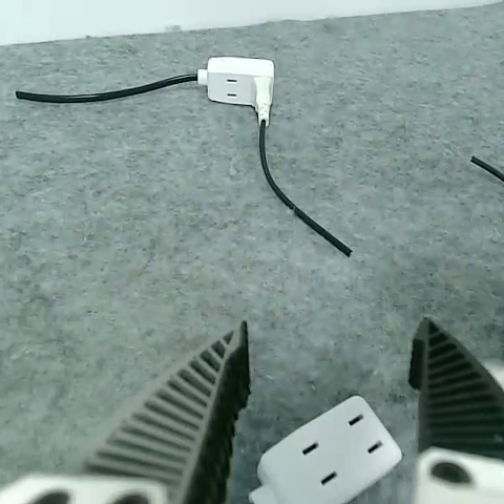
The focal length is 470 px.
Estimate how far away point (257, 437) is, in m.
0.201
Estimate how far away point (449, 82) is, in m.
0.466
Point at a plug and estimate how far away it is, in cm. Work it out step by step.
Pixel: (235, 81)
Edge pixels: (204, 85), (272, 91)
Size in pixels = √((272 − 204)² + (91 − 85)²) = 68 px
Real size ≈ 5.5 cm
Depth = focal length × real size ÷ size in pixels = 470 × 5.5 ÷ 68 = 38.0 cm
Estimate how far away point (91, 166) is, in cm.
30.5
